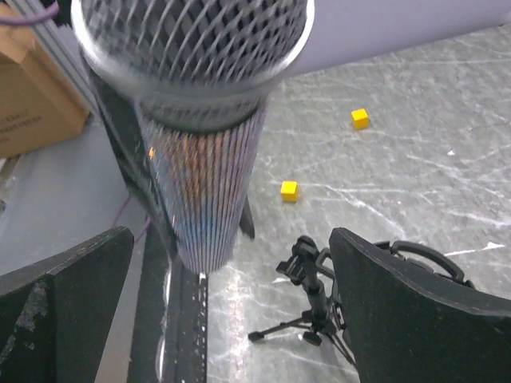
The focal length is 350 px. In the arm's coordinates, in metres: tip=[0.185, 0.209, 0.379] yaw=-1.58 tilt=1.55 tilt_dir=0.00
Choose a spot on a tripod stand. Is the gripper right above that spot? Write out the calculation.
Tripod stand: at (319, 319)
Spot straight below the gripper: (229, 233)
Offset right in the image ≈ 0.021 m
Offset up in the image ≈ 0.055 m, after correcting for the viewing angle (in raw pixels, the point is below the landing spot)
Image right, in the arm's axes = (cos(yaw), sin(yaw)) = (cos(-1.58), sin(-1.58)) = (-0.009, -1.000)
Image up, in the arm's axes = (-sin(yaw), cos(yaw)) = (1.000, -0.009)
Move = offset right × image right + offset up × image up = 0.021 × (-0.009, -1.000) + 0.055 × (1.000, -0.009) = (0.055, -0.021) m
Goal = tip + move = (0.185, 0.209) + (0.055, -0.021) = (0.240, 0.188) m
Distance to move = √(0.055² + (-0.021)²) = 0.059 m
Lined up (within 0.02 m)? 0.059 ≥ 0.02, so no
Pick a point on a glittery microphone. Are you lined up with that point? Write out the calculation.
Glittery microphone: at (188, 59)
Spot straight below the gripper: (229, 233)
Offset right in the image ≈ 0.019 m, after correcting for the viewing angle (in raw pixels, the point is left of the landing spot)
Offset up in the image ≈ -0.018 m, after correcting for the viewing angle (in raw pixels, the point is above the landing spot)
Image right, in the arm's axes = (cos(yaw), sin(yaw)) = (cos(-1.58), sin(-1.58)) = (-0.009, -1.000)
Image up, in the arm's axes = (-sin(yaw), cos(yaw)) = (1.000, -0.009)
Move = offset right × image right + offset up × image up = 0.019 × (-0.009, -1.000) + (-0.018) × (1.000, -0.009) = (-0.018, -0.019) m
Goal = tip + move = (0.185, 0.209) + (-0.018, -0.019) = (0.167, 0.190) m
Distance to move = √((-0.018)² + (-0.019)²) = 0.026 m
Lined up (within 0.02 m)? 0.026 ≥ 0.02, so no
